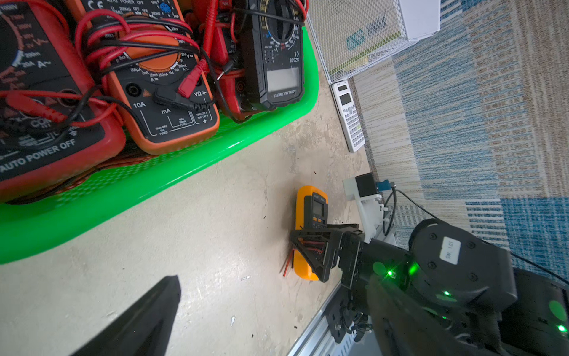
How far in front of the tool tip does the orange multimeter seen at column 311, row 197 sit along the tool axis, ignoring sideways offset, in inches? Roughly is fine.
Roughly 9 inches.

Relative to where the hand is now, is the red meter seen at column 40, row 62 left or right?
Left.

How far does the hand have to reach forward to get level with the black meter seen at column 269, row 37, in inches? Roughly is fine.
Roughly 6 inches.

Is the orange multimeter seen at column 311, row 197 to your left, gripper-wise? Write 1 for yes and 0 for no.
0

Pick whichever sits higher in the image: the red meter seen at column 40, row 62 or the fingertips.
The red meter seen at column 40, row 62.

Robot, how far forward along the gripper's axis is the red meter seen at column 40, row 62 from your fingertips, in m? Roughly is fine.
Roughly 0.07 meters.

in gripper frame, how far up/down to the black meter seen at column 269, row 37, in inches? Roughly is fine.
4 inches up.

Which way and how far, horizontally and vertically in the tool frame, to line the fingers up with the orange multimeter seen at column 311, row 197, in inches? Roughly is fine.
2 inches right and 4 inches down.

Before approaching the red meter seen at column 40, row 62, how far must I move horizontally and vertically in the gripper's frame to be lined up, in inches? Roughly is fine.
6 inches left and 4 inches up.

